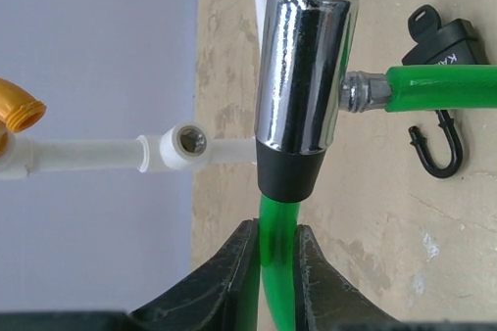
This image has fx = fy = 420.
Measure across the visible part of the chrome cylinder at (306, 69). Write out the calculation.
Physical span ≈ 2.0 cm
Endpoints: (260, 63), (343, 74)
Span in the image = √((343 − 260)² + (74 − 63)²) = 84 px
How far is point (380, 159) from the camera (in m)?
0.387
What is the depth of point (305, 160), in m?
0.110
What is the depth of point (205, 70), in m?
0.655
